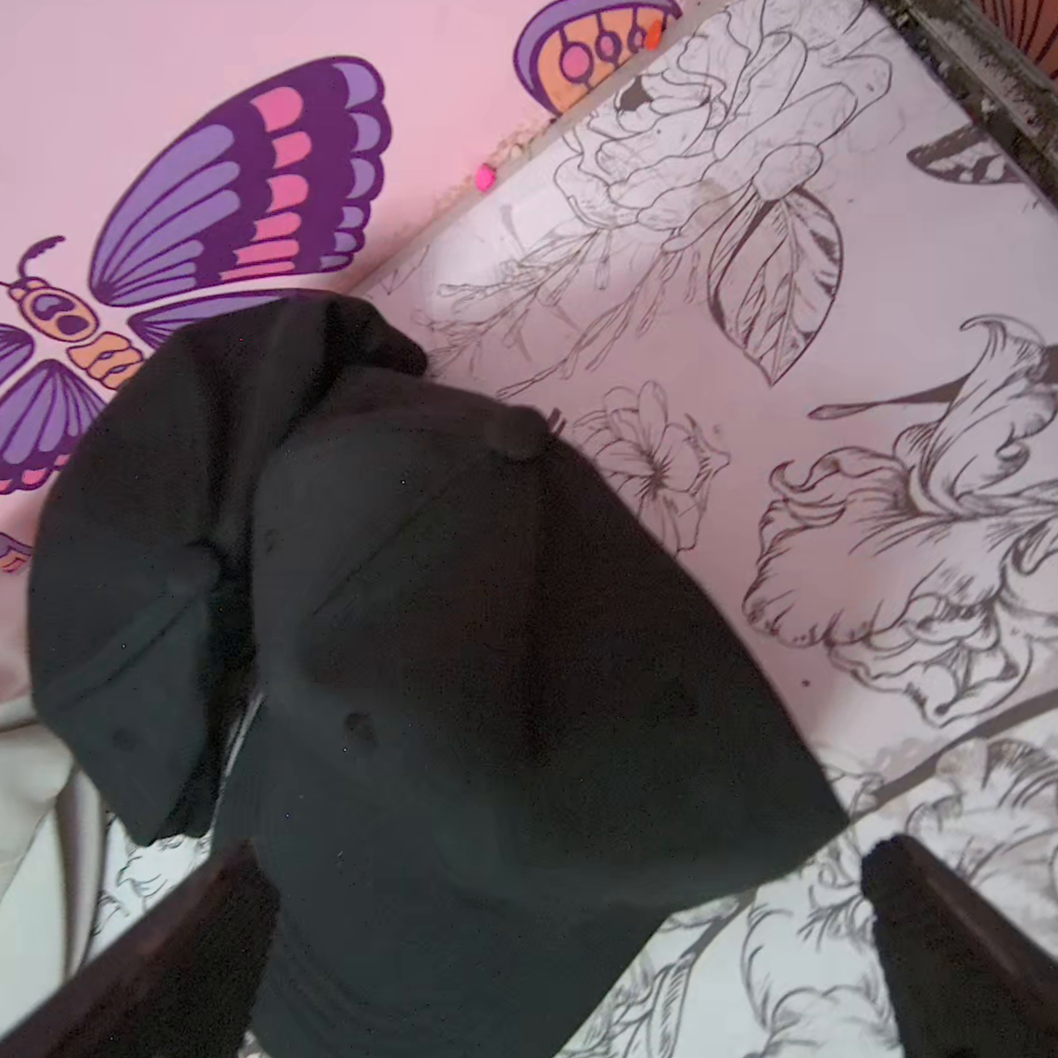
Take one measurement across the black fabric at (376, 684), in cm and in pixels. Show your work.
Physical size: about 24.4 cm
Edges: (140, 386), (612, 981)
Size in the image = sqrt((612 - 140)^2 + (981 - 386)^2) = 759 px
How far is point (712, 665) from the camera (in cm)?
13.0
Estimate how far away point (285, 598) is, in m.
0.161
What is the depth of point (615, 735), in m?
0.129
